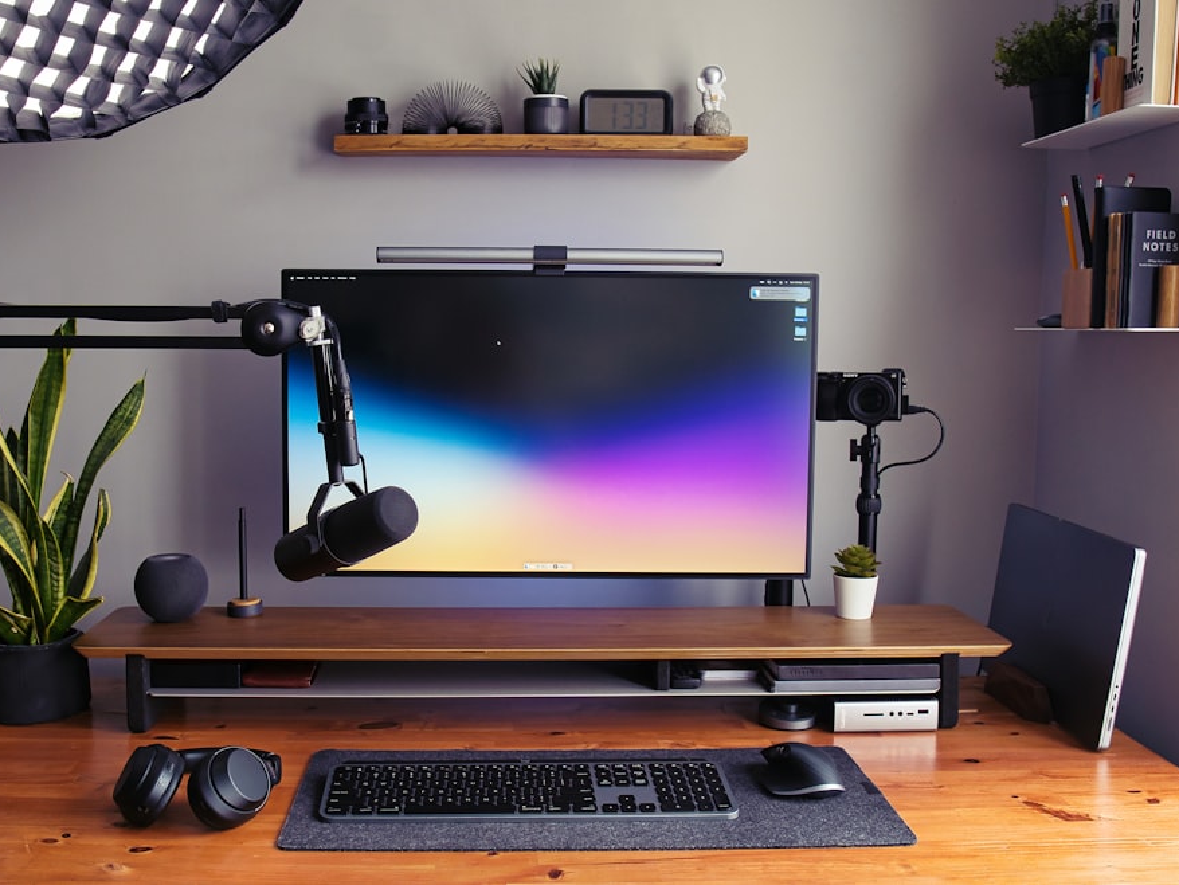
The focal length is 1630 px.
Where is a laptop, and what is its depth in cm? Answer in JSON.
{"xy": [1069, 614], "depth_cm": 193.8}
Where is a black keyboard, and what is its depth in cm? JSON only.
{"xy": [524, 791], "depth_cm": 174.6}
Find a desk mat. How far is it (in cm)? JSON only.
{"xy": [653, 833], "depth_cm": 168.6}
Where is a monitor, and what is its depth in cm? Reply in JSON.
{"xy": [572, 418], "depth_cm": 204.3}
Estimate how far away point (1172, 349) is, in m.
1.979
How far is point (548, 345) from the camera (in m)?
2.036
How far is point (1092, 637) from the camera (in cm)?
188.3
